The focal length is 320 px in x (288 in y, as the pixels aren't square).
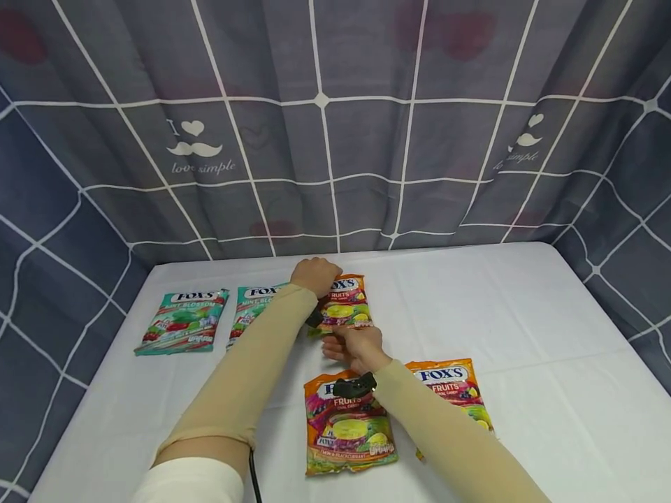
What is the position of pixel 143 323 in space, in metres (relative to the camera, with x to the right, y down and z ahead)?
(-0.378, 0.159, 0.697)

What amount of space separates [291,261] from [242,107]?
0.390 m

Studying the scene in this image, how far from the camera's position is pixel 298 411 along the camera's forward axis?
0.549m

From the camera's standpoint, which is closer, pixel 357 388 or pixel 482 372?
pixel 357 388

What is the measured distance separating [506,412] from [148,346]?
64.3 cm

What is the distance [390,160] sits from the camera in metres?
0.601

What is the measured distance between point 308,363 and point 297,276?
0.603ft

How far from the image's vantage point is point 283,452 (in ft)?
1.763

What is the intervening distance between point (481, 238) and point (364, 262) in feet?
1.008

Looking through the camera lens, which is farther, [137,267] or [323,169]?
[137,267]

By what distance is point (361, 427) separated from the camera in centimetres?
49.4

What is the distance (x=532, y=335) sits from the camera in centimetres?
60.2

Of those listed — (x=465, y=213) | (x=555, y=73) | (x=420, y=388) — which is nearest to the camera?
(x=420, y=388)

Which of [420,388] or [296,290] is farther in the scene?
[296,290]

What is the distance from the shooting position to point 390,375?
45.6 cm

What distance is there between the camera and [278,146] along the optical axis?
1.908ft

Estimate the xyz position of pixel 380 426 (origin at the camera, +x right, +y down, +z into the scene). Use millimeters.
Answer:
(70, 301, 495)

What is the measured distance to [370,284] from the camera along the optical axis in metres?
0.759

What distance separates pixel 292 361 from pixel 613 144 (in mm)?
780

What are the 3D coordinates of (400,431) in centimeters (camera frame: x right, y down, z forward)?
(10.1, 31.1, 49.3)

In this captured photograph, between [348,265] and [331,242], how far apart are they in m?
0.084

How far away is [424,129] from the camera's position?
55.0 cm

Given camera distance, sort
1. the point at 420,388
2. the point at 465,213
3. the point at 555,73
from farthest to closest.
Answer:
the point at 465,213
the point at 555,73
the point at 420,388
